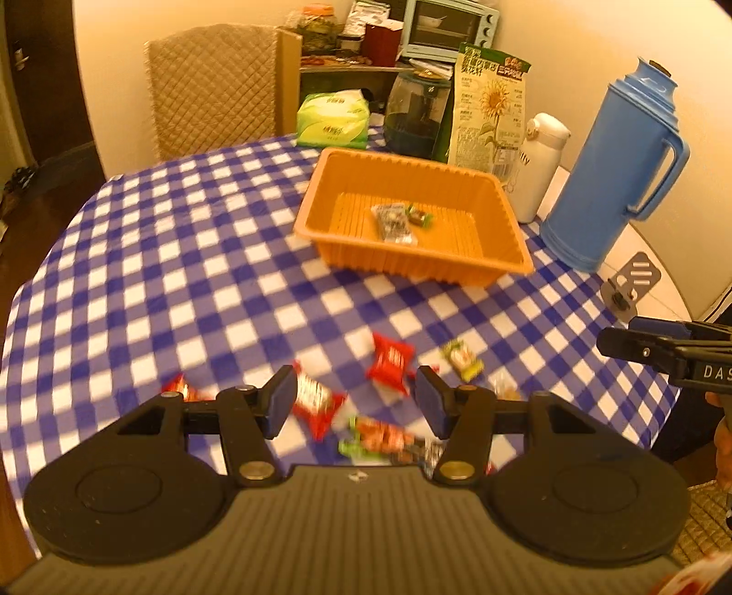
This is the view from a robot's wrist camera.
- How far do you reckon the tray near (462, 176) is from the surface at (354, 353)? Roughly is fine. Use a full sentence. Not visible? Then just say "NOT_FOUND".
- The Euclidean distance from the tray near (462, 176) to the surface at (354, 353) measures 32 cm.
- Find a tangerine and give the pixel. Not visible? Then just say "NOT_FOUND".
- NOT_FOUND
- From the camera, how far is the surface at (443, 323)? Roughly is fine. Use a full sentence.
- Measured from the camera, the surface at (443, 323) is 37 cm away.
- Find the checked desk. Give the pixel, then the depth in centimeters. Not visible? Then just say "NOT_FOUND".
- (192, 256), 39 cm
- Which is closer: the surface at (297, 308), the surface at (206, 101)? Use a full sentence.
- In the comparison between the surface at (297, 308) and the surface at (206, 101), the closer to the camera is the surface at (297, 308).
